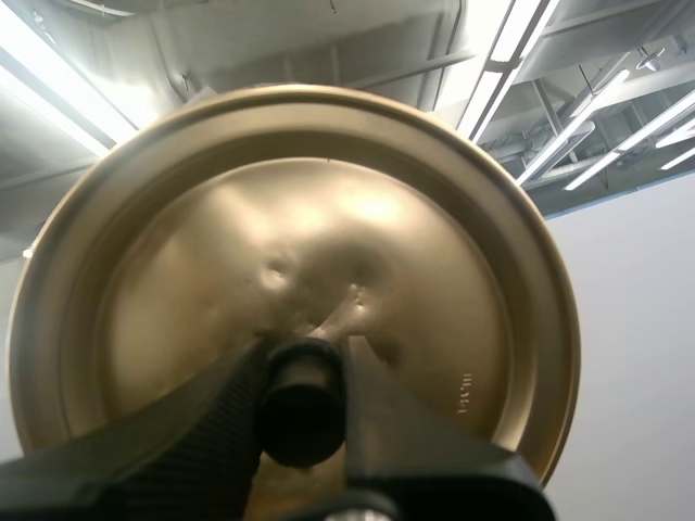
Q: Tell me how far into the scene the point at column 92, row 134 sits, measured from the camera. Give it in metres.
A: 1.67 m
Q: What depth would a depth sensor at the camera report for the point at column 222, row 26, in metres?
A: 1.68 m
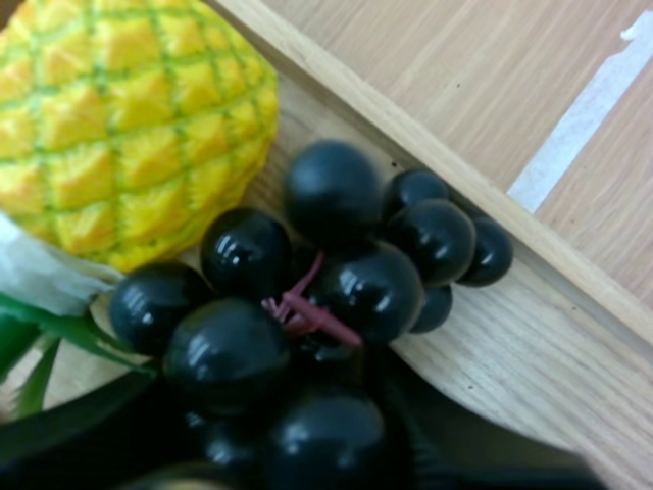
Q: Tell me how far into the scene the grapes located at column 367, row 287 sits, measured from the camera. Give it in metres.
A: 0.08 m
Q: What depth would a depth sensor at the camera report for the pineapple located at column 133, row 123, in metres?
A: 0.08 m
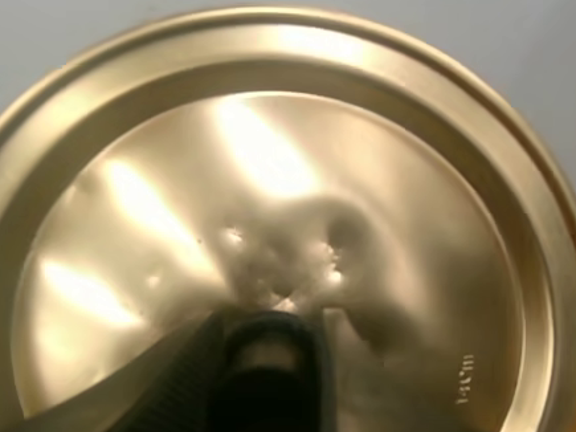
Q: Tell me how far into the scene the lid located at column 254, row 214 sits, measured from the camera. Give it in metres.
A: 0.14 m
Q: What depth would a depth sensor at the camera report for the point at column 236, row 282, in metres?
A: 0.14 m
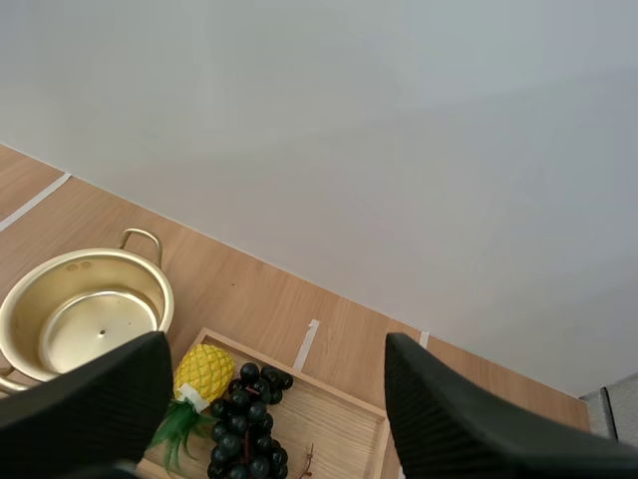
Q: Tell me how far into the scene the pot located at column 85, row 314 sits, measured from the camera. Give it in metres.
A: 0.46 m
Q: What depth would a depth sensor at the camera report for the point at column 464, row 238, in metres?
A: 0.44 m
